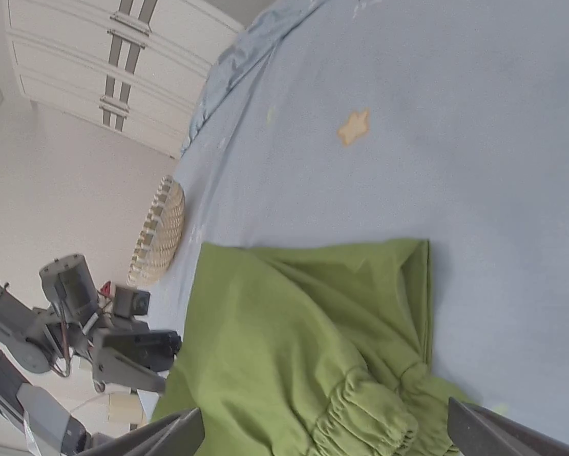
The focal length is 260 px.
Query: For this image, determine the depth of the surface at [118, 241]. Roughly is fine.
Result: 278cm
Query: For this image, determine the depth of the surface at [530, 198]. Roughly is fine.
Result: 8cm
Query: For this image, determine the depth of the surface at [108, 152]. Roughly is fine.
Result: 236cm
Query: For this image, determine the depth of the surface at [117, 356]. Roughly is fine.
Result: 19cm
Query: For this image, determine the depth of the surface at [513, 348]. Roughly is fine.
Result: 7cm
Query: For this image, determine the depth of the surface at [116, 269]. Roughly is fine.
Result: 284cm
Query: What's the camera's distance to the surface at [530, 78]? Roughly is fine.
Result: 10cm
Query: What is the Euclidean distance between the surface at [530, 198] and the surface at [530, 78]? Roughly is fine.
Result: 8cm
